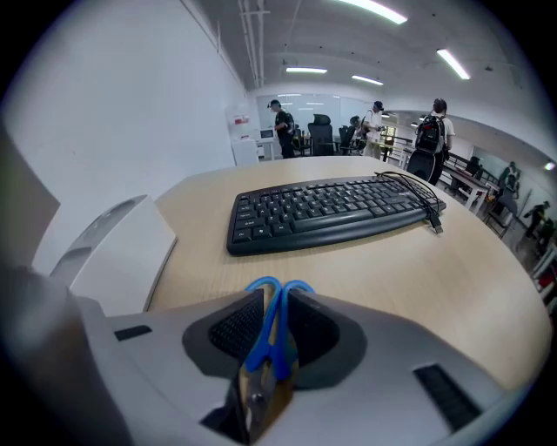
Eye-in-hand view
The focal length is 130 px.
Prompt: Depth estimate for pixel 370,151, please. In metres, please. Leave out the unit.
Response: 2.41

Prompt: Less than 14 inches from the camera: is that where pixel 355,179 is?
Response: Yes.

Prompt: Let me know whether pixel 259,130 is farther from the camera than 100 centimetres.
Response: Yes.

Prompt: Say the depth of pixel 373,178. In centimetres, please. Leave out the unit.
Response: 25

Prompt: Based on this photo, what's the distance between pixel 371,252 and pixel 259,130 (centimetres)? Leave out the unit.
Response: 306

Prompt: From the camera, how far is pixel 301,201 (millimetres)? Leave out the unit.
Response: 193

